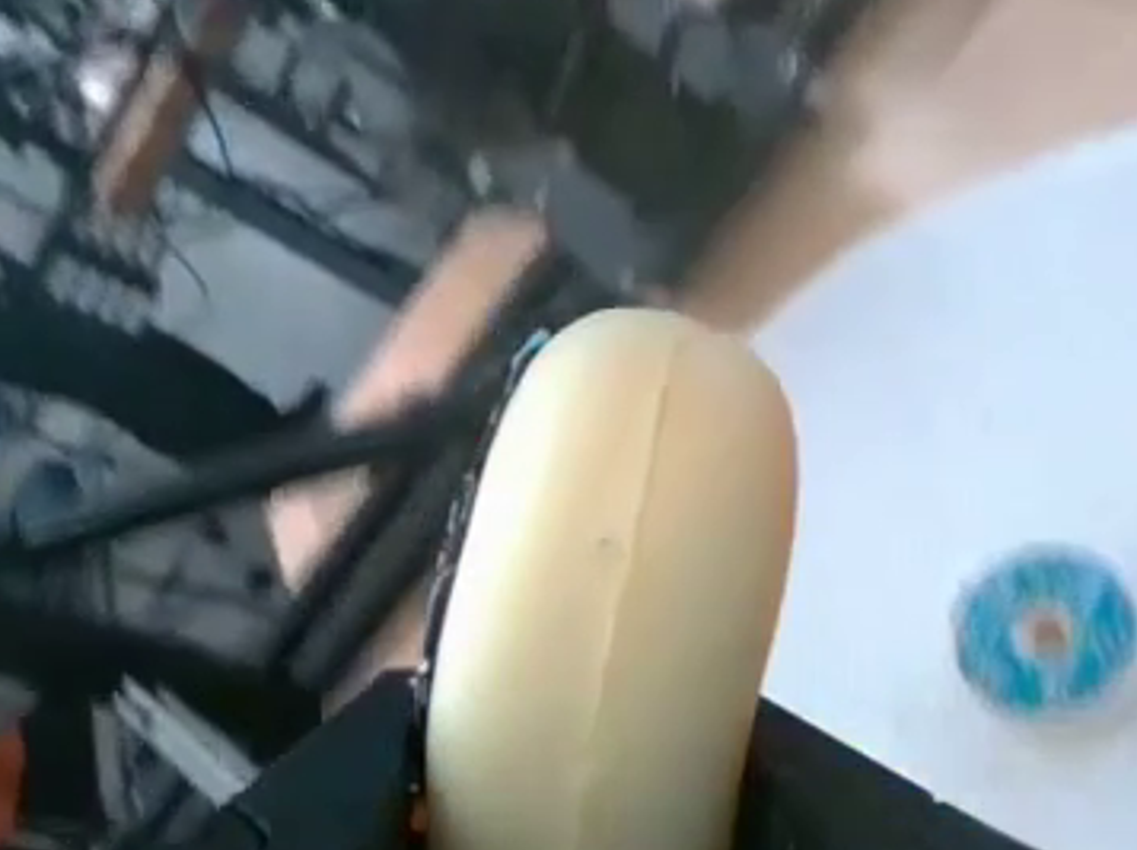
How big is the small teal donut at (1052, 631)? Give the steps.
True span ≈ 4.5 cm
Edges: (1008, 558), (1083, 709)
Span in the image = sqrt((1083 - 1008)^2 + (709 - 558)^2) = 169 px
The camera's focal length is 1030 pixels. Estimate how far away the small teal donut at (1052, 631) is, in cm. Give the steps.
Distance = focal length * true span / span in the image = 1030 * 4.5 / 169 = 27.4 cm
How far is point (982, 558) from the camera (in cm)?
31.5
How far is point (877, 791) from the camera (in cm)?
7.7
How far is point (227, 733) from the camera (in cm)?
56.2
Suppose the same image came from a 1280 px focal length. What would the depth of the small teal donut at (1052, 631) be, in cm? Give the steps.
Distance = focal length * true span / span in the image = 1280 * 4.5 / 169 = 34.1 cm
